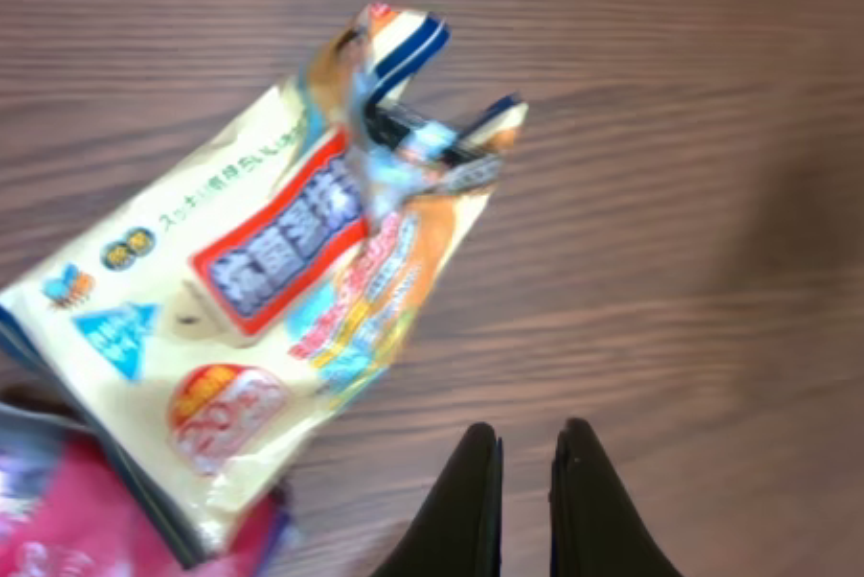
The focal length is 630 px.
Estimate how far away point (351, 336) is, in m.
0.239
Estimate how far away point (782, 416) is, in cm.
37.5
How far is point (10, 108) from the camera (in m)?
0.247
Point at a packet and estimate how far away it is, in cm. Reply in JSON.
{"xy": [213, 319], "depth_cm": 22.2}
